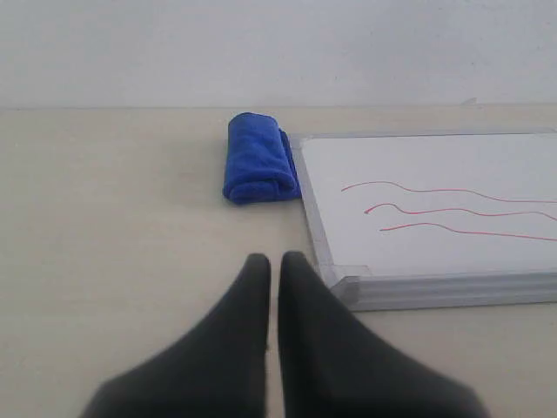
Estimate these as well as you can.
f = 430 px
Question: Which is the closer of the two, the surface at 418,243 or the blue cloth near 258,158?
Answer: The surface at 418,243.

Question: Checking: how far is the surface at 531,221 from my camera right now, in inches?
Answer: 17.2 in.

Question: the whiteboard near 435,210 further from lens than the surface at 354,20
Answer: Nope.

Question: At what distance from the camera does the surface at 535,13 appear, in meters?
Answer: 0.624 m.

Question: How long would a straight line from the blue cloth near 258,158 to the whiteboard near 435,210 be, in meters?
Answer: 0.195 m.

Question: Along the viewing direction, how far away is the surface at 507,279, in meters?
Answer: 0.369 m.

